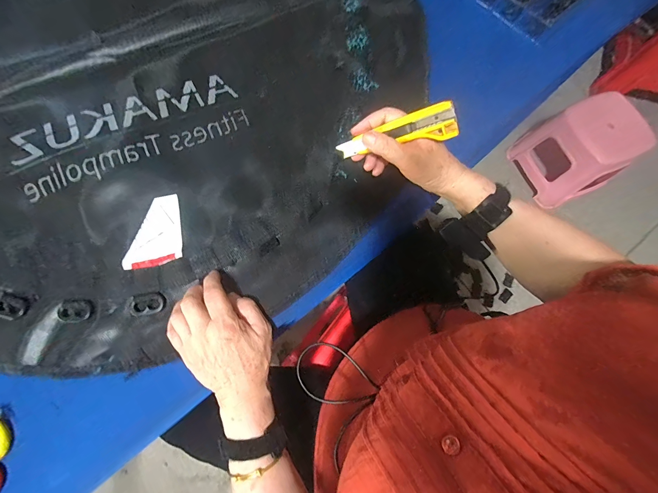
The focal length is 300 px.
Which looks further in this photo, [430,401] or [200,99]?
[200,99]

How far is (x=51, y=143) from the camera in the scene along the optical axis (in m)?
0.42

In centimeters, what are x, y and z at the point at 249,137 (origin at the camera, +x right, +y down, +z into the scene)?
(-11.9, -16.3, 45.5)

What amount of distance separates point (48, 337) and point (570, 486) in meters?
0.52

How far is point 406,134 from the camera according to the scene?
370 millimetres

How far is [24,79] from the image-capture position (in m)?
0.46

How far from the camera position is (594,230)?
129.6cm

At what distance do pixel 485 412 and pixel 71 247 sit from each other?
499 millimetres

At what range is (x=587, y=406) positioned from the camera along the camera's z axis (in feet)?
0.59

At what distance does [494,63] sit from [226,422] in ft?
2.39

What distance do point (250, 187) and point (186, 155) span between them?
10.7 centimetres

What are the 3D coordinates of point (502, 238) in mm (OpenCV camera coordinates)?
(222, -10, 391)

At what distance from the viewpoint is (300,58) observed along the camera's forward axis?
488mm

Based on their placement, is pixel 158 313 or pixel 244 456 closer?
pixel 244 456

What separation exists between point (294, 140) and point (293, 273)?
0.20m

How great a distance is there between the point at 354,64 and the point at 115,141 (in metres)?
0.37

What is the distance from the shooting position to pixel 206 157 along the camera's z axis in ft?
1.46

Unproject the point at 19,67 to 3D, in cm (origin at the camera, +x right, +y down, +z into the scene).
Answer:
(-47.8, -27.7, 47.1)

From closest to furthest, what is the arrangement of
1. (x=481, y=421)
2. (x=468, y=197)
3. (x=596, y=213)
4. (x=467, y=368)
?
(x=481, y=421), (x=467, y=368), (x=468, y=197), (x=596, y=213)

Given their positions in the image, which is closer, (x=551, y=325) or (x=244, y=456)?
(x=551, y=325)

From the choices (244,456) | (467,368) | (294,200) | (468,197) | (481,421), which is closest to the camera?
(481,421)

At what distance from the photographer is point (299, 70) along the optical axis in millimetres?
483

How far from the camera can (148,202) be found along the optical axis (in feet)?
1.38
